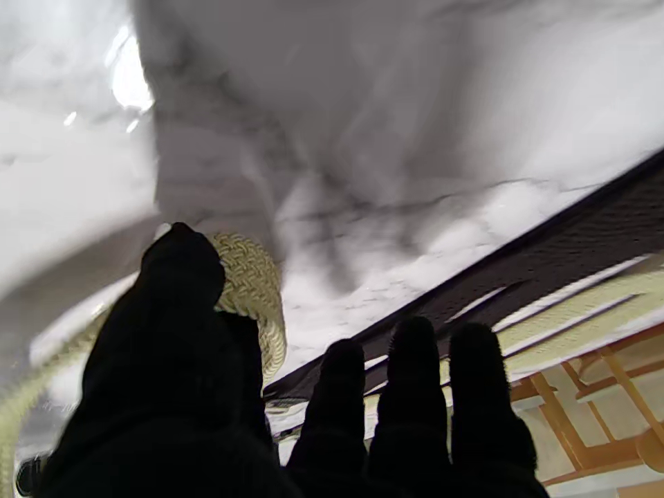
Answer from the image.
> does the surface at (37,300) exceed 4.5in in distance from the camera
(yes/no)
yes
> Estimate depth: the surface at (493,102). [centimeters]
11.3
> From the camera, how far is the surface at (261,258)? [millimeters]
134
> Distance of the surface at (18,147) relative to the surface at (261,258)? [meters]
0.073
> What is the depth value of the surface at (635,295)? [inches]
10.9
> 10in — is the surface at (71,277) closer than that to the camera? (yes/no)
yes
